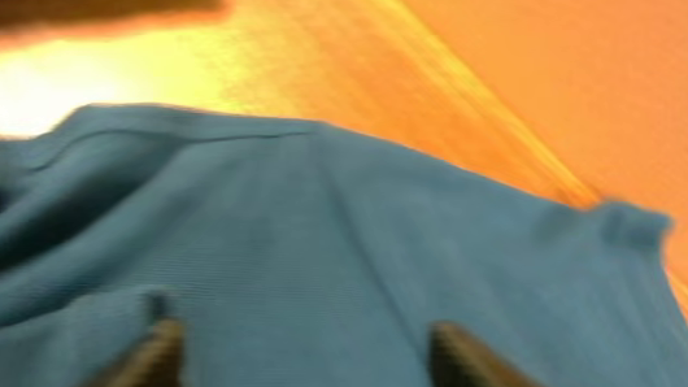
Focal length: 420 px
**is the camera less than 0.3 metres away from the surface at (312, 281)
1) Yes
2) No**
1) Yes

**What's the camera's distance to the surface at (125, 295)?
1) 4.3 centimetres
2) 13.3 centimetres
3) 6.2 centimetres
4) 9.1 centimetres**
2) 13.3 centimetres

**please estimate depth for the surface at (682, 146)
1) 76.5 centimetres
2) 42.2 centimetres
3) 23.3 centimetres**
3) 23.3 centimetres

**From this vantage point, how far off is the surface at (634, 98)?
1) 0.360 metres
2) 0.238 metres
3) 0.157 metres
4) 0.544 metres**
2) 0.238 metres

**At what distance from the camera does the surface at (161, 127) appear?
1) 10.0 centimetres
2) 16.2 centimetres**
2) 16.2 centimetres

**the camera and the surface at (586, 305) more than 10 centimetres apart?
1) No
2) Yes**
2) Yes

